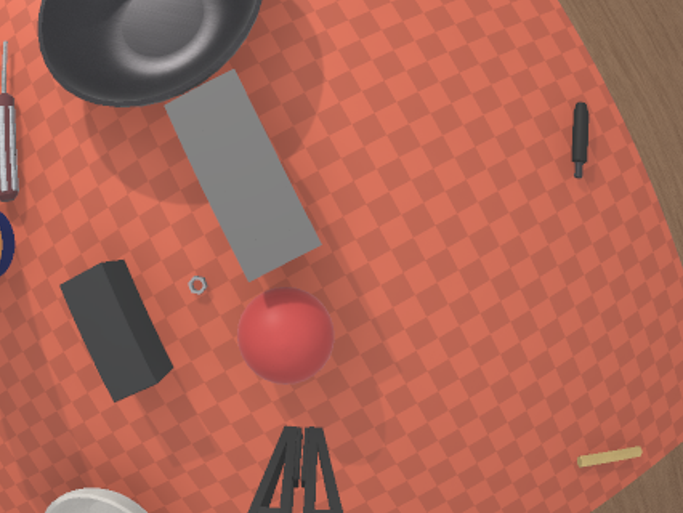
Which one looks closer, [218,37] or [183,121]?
[183,121]

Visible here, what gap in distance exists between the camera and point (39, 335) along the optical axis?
0.885 feet

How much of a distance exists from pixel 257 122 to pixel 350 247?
0.094m

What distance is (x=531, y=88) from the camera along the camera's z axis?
0.281 m

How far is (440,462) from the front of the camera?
11.34 inches

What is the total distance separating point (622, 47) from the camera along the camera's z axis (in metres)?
0.903

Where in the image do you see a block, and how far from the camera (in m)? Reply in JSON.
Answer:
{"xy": [241, 175], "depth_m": 0.222}

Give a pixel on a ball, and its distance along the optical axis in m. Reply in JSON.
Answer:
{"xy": [286, 335], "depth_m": 0.228}

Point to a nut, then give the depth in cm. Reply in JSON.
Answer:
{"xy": [191, 284], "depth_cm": 27.0}

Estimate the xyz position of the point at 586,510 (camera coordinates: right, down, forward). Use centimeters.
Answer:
(18.4, 19.1, 29.7)

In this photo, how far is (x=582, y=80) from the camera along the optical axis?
0.283 metres

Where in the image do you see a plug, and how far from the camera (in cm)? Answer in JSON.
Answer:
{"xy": [579, 138], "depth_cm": 27.5}

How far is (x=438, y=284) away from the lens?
0.928ft

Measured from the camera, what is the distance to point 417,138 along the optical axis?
0.279 m

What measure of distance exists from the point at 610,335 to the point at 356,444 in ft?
0.608

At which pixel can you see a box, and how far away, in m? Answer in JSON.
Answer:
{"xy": [116, 329], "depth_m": 0.238}

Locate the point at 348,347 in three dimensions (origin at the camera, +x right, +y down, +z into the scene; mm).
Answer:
(4, 53, 281)

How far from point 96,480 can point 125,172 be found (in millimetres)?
204

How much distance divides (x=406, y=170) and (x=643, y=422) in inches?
10.06

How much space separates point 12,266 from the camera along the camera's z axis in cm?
26.7
